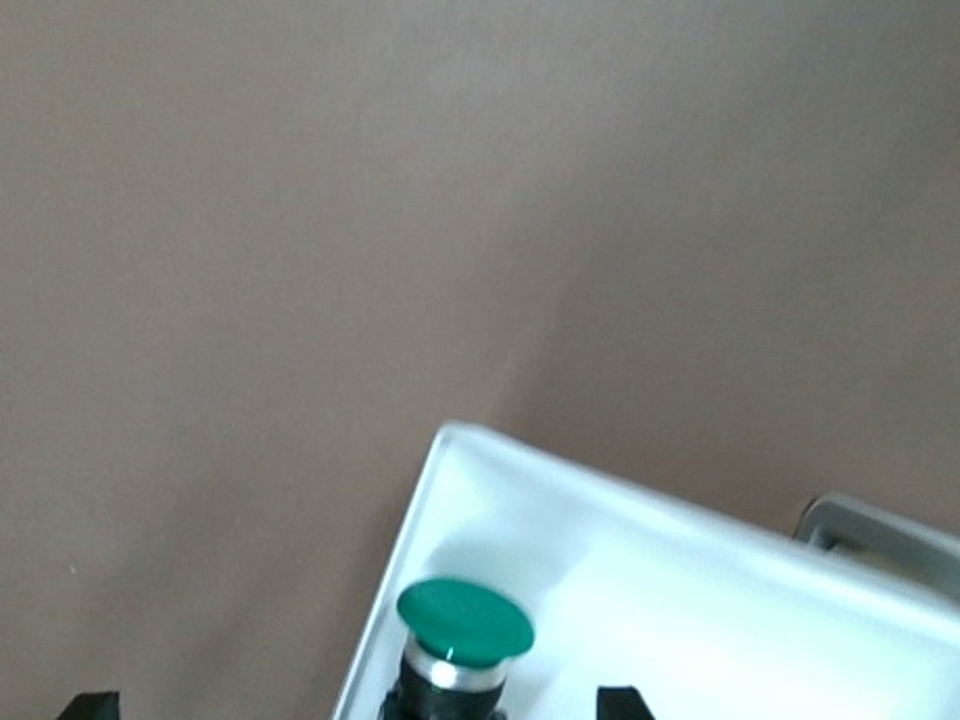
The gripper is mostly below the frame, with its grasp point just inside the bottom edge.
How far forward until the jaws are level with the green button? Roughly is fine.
approx. 2 in
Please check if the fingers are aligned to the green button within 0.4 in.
no
